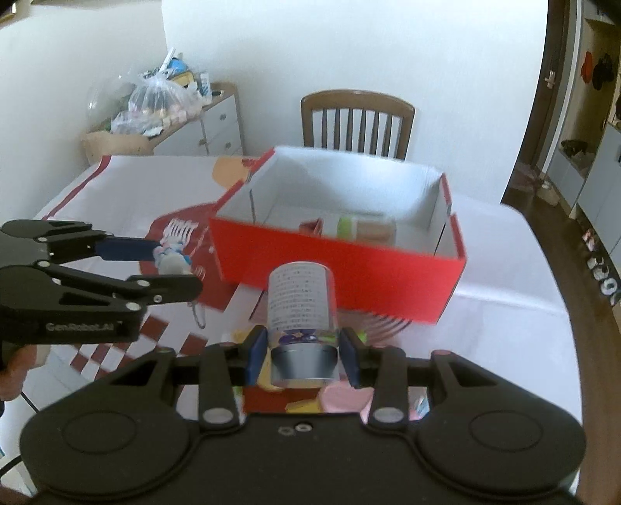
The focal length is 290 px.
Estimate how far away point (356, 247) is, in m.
0.267
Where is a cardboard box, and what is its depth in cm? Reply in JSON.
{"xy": [408, 279], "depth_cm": 27.7}
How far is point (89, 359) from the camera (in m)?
0.300
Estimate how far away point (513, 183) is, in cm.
197.3
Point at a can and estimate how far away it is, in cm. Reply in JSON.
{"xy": [302, 325], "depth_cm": 13.3}
